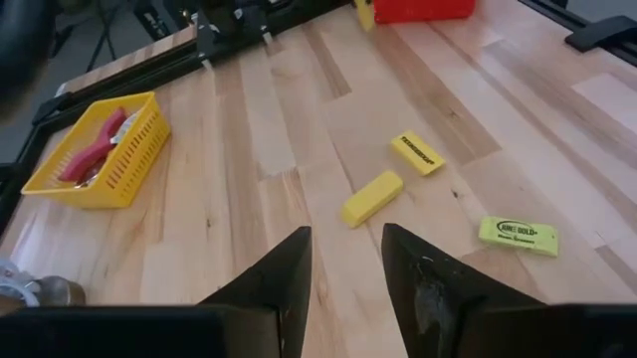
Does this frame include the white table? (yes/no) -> no
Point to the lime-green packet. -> (519, 236)
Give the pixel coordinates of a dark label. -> (416, 154)
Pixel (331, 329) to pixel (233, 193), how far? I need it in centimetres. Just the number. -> 18.0
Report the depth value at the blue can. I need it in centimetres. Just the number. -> no blue can in view
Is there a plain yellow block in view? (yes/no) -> yes
